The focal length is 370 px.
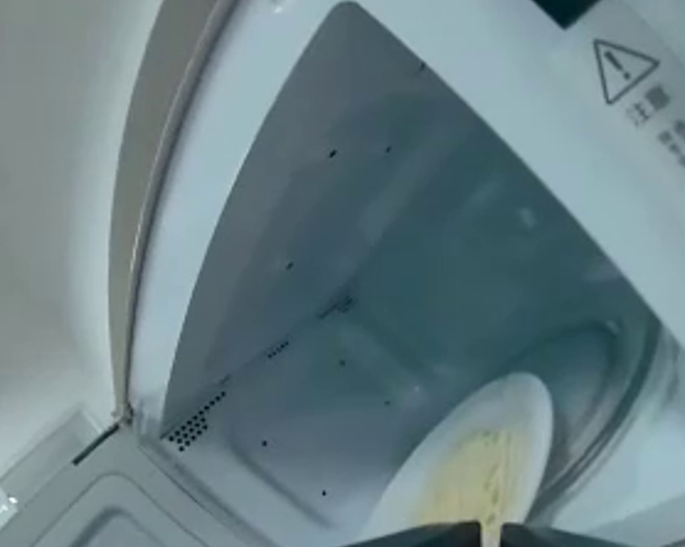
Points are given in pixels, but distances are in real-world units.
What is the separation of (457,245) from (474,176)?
2.63 inches

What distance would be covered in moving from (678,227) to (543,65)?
43 millimetres

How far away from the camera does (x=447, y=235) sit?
343 millimetres

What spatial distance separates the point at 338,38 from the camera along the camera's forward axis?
9.7 centimetres

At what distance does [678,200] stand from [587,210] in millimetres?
19

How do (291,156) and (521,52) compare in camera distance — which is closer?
(521,52)

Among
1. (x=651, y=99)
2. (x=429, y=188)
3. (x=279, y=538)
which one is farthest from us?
(x=429, y=188)

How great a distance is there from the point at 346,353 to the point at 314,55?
338 millimetres

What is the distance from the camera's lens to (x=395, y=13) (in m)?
0.077

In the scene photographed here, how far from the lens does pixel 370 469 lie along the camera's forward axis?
31.6 centimetres

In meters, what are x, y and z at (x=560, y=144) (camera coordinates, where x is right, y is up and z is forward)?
(0.041, 0.028, 0.065)

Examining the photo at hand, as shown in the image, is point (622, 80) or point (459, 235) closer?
point (622, 80)

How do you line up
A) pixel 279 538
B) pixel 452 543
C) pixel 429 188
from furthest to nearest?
pixel 429 188 > pixel 279 538 > pixel 452 543

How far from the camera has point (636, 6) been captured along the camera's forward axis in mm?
48

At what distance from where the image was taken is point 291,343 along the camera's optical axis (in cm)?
37.8

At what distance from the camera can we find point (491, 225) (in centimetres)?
31.5

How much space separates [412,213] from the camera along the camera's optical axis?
1.162 feet

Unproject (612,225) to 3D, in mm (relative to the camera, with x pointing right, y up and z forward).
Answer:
(53, 12, 63)

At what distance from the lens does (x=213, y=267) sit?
15.1cm

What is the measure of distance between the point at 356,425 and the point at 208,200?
0.929 ft

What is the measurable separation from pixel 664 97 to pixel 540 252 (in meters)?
0.272

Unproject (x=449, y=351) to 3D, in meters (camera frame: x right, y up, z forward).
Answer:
(0.113, -0.084, 0.389)

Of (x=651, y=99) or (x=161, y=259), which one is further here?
(x=161, y=259)
